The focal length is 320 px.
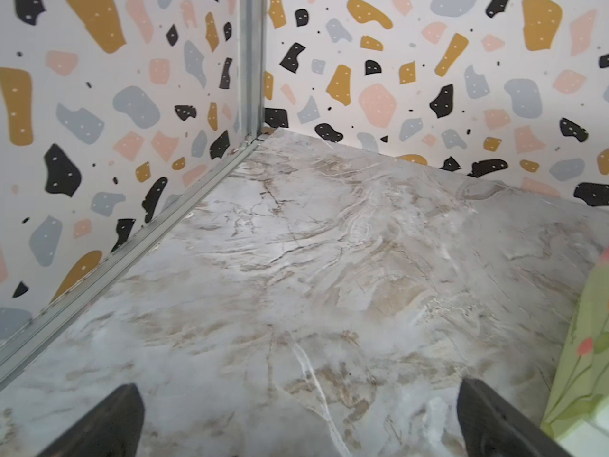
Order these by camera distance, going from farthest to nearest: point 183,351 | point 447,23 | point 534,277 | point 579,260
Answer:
point 447,23 > point 579,260 > point 534,277 > point 183,351

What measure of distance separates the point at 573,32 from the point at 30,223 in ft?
1.94

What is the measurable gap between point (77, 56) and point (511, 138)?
51.9 cm

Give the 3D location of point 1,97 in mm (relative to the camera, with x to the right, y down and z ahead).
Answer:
(-208, -85, 216)

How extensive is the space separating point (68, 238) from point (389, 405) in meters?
0.30

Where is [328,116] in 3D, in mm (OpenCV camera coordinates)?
(39, -170, 518)

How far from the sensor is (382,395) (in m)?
0.21

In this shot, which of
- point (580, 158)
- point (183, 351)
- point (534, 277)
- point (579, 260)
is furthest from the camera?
point (580, 158)

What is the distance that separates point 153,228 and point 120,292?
0.14m

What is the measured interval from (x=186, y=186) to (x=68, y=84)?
19.2cm

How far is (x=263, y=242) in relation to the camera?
30.8cm

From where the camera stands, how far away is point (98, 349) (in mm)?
213

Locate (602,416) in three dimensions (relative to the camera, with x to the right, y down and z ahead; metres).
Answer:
(0.139, 0.082, 0.151)

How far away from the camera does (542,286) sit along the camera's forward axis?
303mm

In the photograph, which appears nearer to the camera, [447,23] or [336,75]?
[447,23]

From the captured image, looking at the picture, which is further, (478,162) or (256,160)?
(478,162)

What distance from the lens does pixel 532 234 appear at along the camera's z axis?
1.204 ft

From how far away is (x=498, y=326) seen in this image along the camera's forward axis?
26.2cm

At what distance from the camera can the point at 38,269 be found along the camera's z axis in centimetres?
27.0

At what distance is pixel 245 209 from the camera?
34.5 centimetres

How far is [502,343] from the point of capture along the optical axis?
250 millimetres

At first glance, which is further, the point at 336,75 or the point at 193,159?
the point at 336,75

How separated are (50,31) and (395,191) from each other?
362mm
